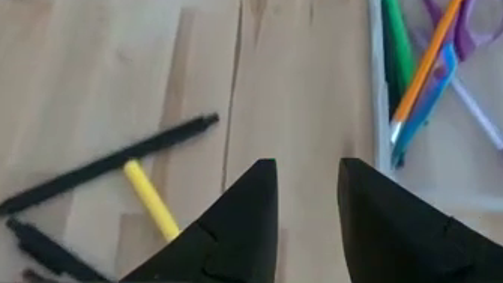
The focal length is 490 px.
fingertip proximity the black pen at (192, 127) or the orange pencil at (422, 73) - The black pen
the yellow pencil at (140, 179) lateral displacement relative to the gripper - Left by 9 cm
fingers to the yellow pencil at (140, 179) forward along the approach axis - 16 cm
